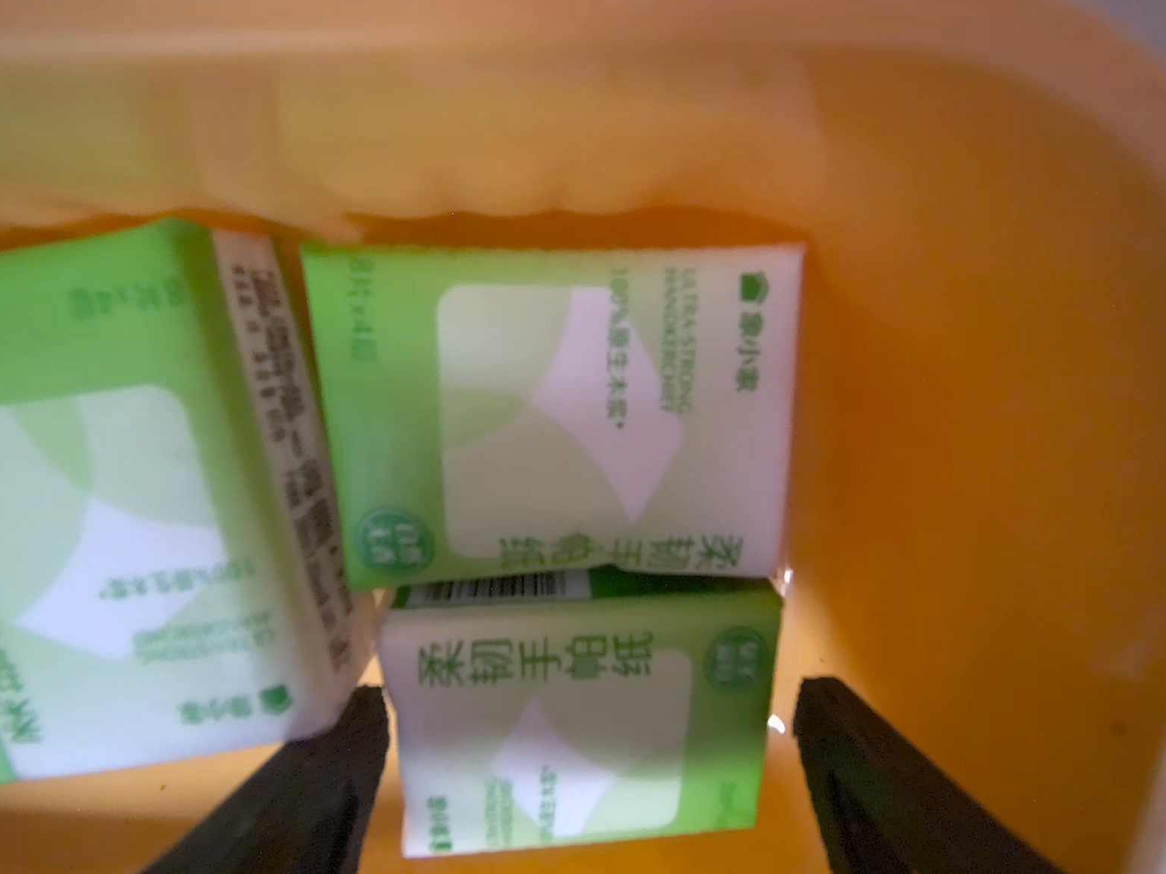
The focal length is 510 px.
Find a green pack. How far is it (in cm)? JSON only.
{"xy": [87, 393], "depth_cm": 6.7}
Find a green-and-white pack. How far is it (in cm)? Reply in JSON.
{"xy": [558, 396], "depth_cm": 7.9}
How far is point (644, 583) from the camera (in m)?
0.09
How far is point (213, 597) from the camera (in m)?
0.07
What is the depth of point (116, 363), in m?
0.07
